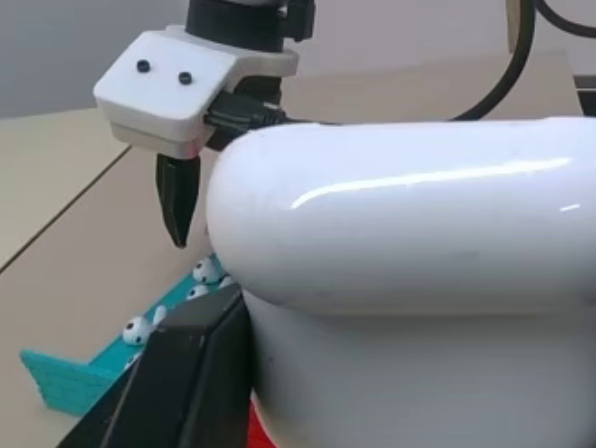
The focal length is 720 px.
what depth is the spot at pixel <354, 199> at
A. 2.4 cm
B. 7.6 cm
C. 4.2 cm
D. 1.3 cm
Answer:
B
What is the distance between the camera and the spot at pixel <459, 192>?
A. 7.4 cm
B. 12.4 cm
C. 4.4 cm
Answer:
A
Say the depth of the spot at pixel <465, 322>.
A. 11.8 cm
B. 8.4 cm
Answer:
B
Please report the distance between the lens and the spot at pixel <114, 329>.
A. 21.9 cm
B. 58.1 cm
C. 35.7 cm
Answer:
C
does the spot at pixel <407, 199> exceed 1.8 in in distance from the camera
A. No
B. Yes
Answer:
B
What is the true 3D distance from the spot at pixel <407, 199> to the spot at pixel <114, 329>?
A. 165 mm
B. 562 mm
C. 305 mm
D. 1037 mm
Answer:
C
